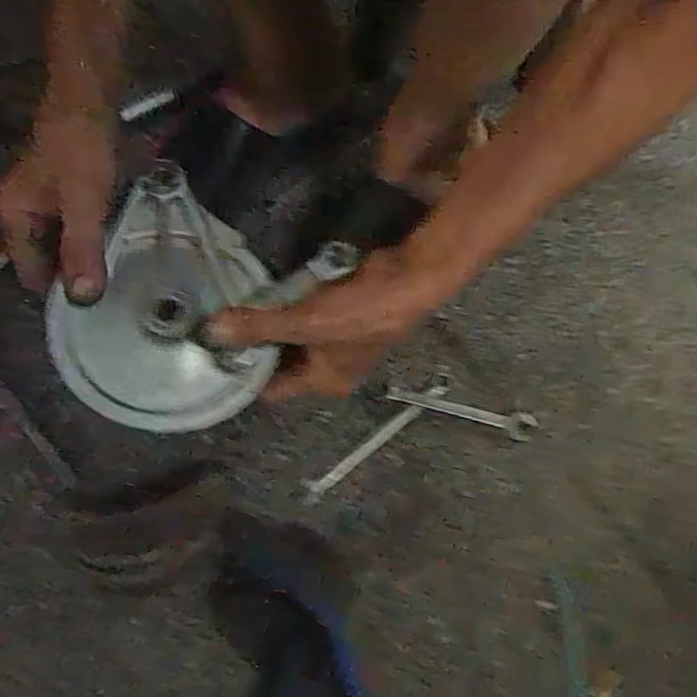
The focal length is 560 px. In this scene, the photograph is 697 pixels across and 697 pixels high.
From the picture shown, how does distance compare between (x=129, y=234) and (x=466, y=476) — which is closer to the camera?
(x=129, y=234)

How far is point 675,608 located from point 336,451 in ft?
0.787

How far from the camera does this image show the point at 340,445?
1.274 ft

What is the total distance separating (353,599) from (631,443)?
22.8cm

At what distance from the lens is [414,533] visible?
37.3 cm

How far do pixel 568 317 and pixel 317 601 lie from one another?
28.3 centimetres

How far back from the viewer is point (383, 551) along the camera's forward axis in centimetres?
36.7

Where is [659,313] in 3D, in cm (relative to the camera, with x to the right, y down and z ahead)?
(25.1, -2.9, 45.3)

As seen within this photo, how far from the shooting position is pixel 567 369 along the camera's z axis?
16.90 inches

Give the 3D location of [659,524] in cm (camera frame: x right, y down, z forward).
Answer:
(21.2, 12.0, 38.4)

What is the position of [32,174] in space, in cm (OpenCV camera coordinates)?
(-17.3, -9.5, 30.7)

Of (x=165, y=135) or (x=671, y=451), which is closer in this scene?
(x=165, y=135)

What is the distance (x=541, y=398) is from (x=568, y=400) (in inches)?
0.81

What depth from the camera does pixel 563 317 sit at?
0.446m

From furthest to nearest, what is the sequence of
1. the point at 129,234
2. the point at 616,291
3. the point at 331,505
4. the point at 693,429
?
the point at 616,291 → the point at 693,429 → the point at 331,505 → the point at 129,234

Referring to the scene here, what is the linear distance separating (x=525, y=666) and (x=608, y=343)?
9.45 inches

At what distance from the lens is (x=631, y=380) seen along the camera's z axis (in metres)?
0.428

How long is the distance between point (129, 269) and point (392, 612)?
265 millimetres

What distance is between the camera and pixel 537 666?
1.122 feet

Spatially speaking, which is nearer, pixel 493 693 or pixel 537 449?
pixel 493 693

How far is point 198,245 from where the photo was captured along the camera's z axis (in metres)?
0.350

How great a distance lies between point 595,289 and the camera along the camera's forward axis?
18.03 inches

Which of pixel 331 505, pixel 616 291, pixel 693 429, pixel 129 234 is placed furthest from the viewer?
pixel 616 291
